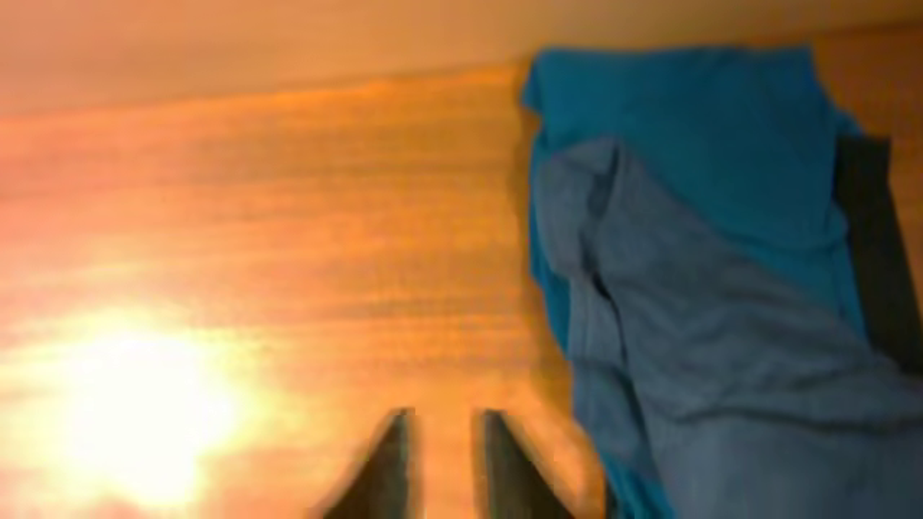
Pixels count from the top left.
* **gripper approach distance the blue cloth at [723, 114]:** 326 mm
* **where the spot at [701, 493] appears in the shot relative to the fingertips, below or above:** below
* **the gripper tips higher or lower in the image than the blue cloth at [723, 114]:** lower
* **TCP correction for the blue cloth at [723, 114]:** 217 mm to the right; 20 mm up
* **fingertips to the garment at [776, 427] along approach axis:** 140 mm
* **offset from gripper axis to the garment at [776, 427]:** 190 mm to the right; 136 mm down
